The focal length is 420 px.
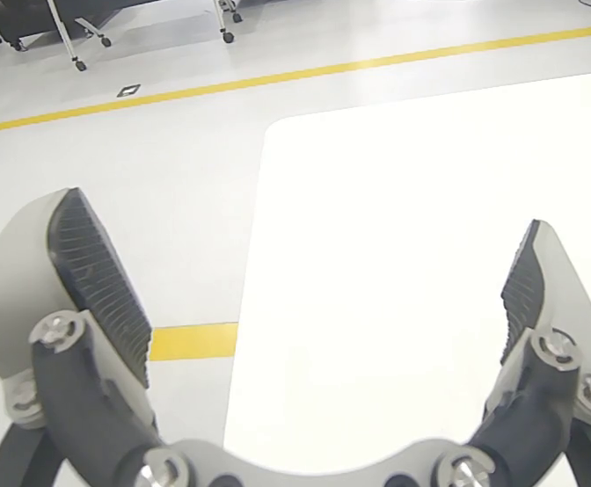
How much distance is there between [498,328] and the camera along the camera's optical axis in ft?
0.960

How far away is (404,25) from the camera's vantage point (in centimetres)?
224.0

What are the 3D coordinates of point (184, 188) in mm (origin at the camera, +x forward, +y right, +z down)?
(1671, -436, -217)

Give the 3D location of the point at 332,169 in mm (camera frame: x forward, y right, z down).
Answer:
(435, 39, -78)

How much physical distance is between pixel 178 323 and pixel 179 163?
0.797 meters

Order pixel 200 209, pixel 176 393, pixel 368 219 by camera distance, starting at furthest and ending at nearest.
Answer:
pixel 200 209
pixel 176 393
pixel 368 219

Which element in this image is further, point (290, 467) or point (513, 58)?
point (513, 58)

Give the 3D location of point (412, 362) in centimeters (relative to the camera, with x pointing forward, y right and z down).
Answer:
(29.3, 8.1, 8.2)

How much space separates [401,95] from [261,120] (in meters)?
0.637

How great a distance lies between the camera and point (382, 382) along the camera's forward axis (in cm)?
29.0

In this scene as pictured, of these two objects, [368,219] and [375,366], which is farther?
[368,219]

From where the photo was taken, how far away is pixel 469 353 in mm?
287

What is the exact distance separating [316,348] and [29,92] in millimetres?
3157

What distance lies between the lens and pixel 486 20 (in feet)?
6.844

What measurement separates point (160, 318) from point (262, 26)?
212.2cm

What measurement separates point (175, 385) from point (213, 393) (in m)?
0.112

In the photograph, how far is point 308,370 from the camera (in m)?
0.307

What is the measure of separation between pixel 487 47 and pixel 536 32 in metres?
0.289

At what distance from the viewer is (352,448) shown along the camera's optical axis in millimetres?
269

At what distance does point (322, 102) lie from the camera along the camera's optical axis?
1.881 meters

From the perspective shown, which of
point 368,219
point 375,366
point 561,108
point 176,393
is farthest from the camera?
point 176,393

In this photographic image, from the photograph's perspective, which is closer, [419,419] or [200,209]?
[419,419]

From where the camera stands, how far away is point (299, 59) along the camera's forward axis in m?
2.214
